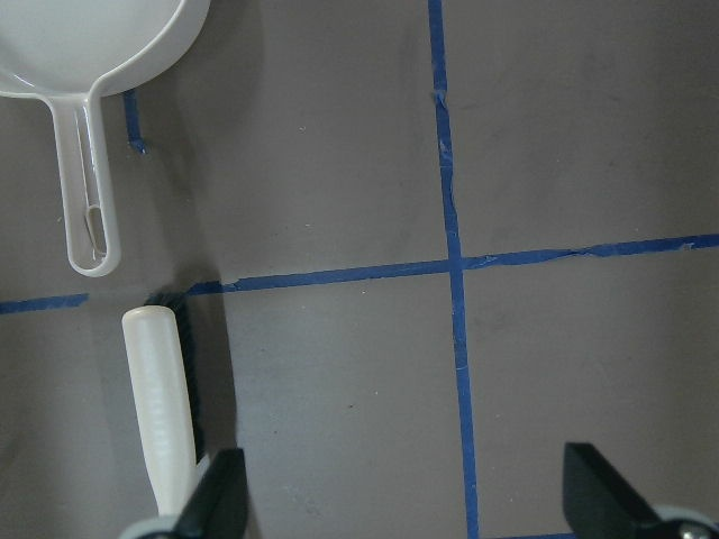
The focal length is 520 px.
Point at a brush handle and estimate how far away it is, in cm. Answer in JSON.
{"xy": [148, 326], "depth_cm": 38.0}
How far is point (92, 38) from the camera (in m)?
0.397
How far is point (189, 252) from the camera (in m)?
0.420
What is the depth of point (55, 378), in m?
0.440
